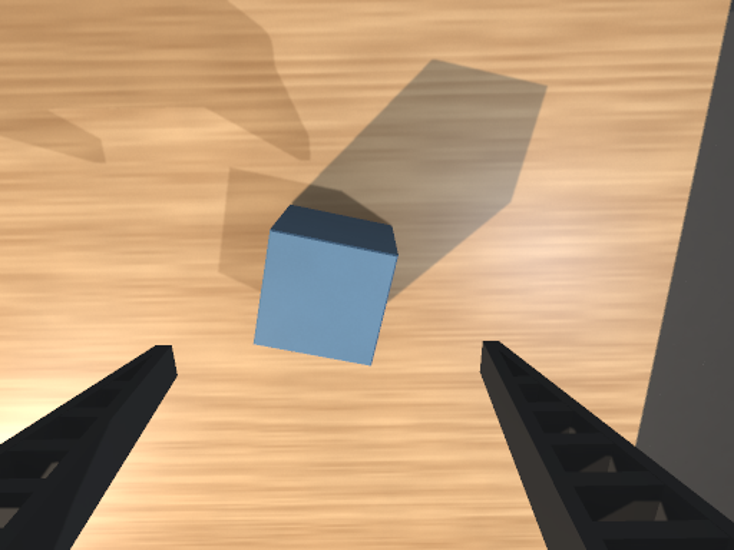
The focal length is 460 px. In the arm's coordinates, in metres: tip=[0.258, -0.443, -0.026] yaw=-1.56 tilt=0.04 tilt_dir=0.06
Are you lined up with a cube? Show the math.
Cube: pixel (326, 284)
Spot straight below the gripper: (341, 271)
Gap right in the image ~ -0.006 m
Gap up in the image ~ -0.005 m
Image right, in the arm's axes = (cos(yaw), sin(yaw)) = (cos(-1.56), sin(-1.56)) = (0.011, -1.000)
Image up, in the arm's axes = (-sin(yaw), cos(yaw)) = (1.000, 0.011)
Move = gap right * image right + gap up * image up = -0.006 * (0.011, -1.000) + (-0.005) * (1.000, 0.011) = (-0.005, 0.006) m
New position = tip + move = (0.258, -0.443) + (-0.005, 0.006) = (0.253, -0.437) m
Length of the move = sqrt((-0.005)**2 + 0.006**2) = 0.008 m
Lined up (within 0.02 m)? 0.008 < 0.02, so yes
